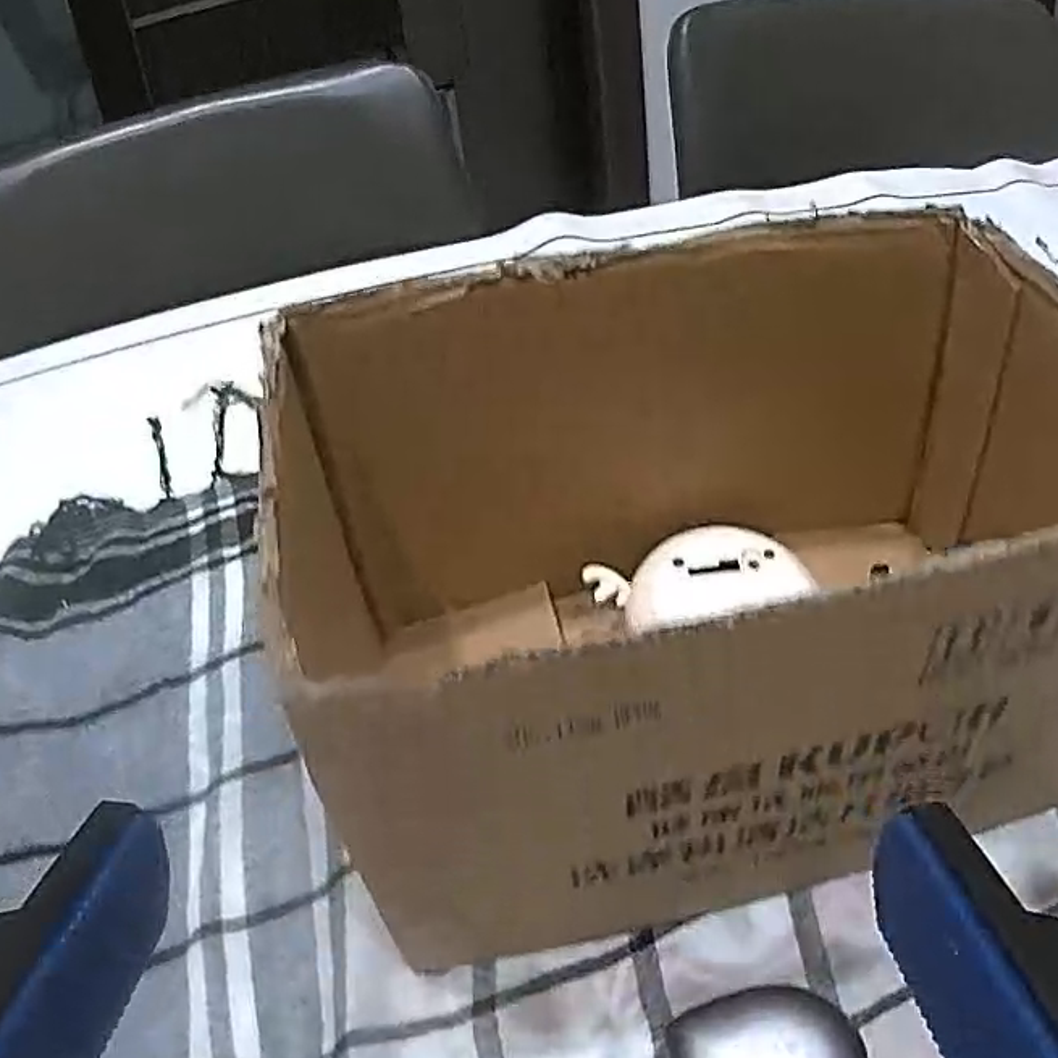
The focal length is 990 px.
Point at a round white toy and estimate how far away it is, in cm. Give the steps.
Position in the image: (719, 574)
Edges: (612, 592), (795, 553)
Size in the image = sqrt((795 - 612)^2 + (592 - 553)^2) = 187 px
Actual size: about 6.6 cm
Distance = focal length * actual size / size in the image = 990 * 6.6 / 187 = 34.9 cm
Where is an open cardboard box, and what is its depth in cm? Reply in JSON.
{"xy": [743, 776], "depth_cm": 22.6}
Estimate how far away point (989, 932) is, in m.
0.084
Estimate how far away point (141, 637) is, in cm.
39.8
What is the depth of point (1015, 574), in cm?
19.1
